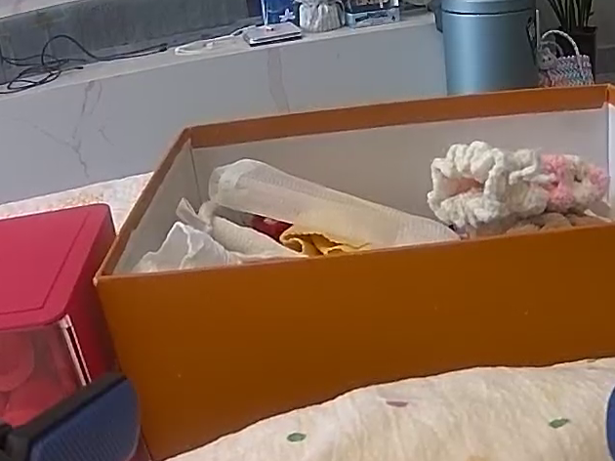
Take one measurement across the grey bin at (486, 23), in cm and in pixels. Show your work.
Physical size ≈ 23.1 cm
Edge pixels: (444, 40), (537, 31)
Size in pixels = √((537 - 444)² + (40 - 31)²) = 93 px
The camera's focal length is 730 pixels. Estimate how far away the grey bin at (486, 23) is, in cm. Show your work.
Depth = focal length · physical size / size in pixels = 730 · 23.1 / 93 = 181.3 cm
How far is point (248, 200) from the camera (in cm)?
42.3
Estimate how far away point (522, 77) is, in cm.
176.4
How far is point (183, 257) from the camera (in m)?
0.317
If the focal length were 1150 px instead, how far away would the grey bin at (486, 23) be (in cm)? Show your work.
Depth = focal length · physical size / size in pixels = 1150 · 23.1 / 93 = 285.6 cm
